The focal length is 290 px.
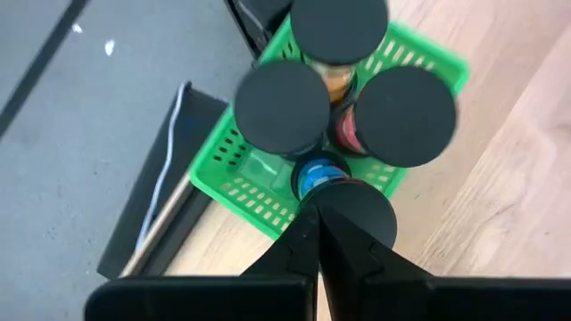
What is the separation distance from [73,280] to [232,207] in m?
1.312

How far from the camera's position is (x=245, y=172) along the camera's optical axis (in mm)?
222

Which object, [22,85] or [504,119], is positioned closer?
[504,119]

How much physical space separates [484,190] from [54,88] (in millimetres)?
1431

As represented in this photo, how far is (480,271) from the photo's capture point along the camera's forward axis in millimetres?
208

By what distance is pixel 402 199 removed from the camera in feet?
0.709

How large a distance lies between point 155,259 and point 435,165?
0.733 ft

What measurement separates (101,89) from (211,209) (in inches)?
44.64

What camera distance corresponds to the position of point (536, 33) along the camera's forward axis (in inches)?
8.34

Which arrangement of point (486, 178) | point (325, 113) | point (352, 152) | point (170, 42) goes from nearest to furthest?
point (325, 113) < point (352, 152) < point (486, 178) < point (170, 42)

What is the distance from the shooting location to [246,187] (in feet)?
0.663

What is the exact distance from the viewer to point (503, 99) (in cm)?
21.2

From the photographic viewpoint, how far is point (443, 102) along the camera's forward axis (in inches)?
4.69

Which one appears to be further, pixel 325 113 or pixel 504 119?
pixel 504 119

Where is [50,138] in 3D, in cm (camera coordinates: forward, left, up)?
(112.2, 93.1, 9.7)

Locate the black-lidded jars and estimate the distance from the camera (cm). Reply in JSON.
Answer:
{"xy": [281, 106], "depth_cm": 12.5}

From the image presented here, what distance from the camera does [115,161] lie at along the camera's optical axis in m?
1.092

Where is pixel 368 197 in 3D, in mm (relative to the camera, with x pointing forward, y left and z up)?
(123, -34, -15)
